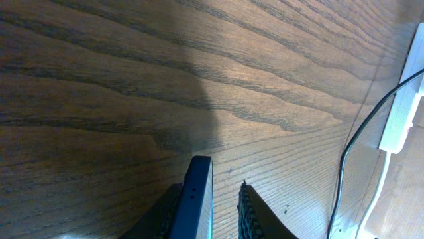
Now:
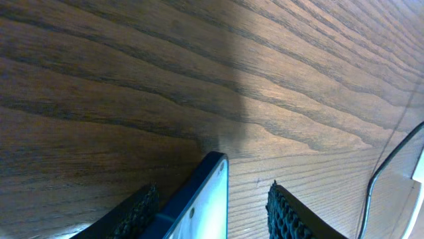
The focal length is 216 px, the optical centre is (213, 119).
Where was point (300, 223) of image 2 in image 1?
on the gripper
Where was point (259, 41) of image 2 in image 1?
[216, 14]
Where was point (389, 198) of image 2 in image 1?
[360, 168]
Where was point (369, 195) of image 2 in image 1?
[342, 169]
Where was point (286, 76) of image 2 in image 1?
[251, 54]
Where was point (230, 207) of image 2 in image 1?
hidden
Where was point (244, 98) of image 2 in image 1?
[205, 82]
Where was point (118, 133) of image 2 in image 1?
[46, 136]
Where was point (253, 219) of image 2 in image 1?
[229, 210]
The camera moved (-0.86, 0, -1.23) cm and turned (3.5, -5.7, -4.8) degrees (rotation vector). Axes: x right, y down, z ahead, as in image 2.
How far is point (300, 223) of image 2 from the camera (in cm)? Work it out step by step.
Match in image 1: it moves with the camera, so can't triangulate
Depth ≈ 6.5 cm
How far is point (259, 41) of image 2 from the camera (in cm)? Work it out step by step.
Match in image 1: (216, 14)
Lens distortion: small
Corrected for the turn = (216, 14) rotated by (-3.5, 5.7, 4.8) degrees = (245, 31)
Shift in x = 245 - 259 = -14 px
Pixels from centre = 245 - 213 = 32 px
Depth = (focal length * move right - pixels from centre * move ahead) / shift = (216 * (-0.86) - 32 * (-1.23)) / (-14) = (-185.76 - (-39.36)) / (-14) = -146.4 / (-14) = 10.5 cm
